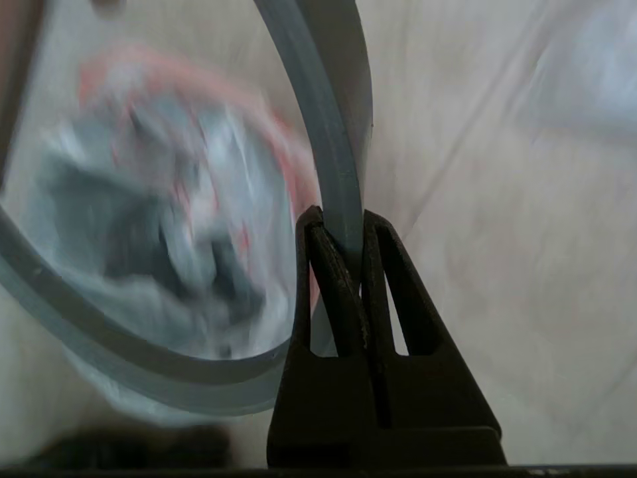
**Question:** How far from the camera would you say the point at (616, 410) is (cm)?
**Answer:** It's 50.2 cm away.

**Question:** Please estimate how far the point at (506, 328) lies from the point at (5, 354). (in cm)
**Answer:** They're about 84.3 cm apart.

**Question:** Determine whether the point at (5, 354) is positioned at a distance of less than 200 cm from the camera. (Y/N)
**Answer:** Y

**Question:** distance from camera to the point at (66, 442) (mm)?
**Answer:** The point at (66, 442) sits about 732 mm away.

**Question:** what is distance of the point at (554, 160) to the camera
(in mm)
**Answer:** I'd estimate 467 mm.

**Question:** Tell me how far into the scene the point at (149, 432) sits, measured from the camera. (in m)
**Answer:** Maybe 0.700 m.

